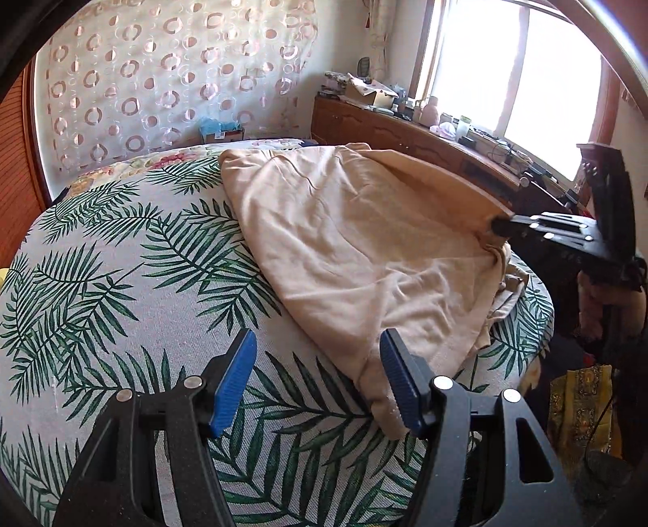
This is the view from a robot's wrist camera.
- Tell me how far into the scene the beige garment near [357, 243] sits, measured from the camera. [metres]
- Looks like 0.219 metres.
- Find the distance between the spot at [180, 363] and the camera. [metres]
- I'd say 0.131 metres.
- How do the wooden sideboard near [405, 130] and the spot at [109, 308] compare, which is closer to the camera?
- Looks like the spot at [109, 308].
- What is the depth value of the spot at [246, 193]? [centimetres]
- About 24.6 centimetres.
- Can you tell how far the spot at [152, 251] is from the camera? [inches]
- Its depth is about 7.5 inches.
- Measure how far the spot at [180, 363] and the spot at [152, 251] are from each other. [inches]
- Around 4.6 inches, point to point.
